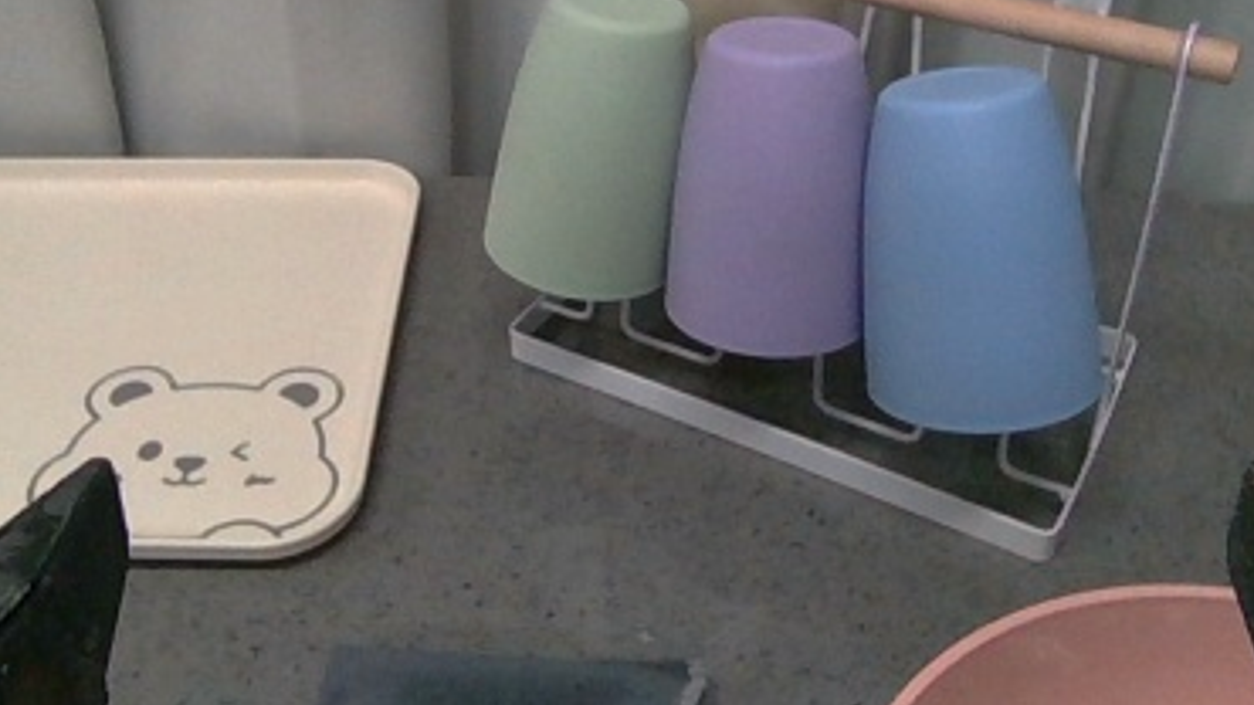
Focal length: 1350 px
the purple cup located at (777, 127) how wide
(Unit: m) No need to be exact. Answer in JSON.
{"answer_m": 0.06}
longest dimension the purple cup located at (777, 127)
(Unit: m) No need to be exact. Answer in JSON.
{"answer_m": 0.12}
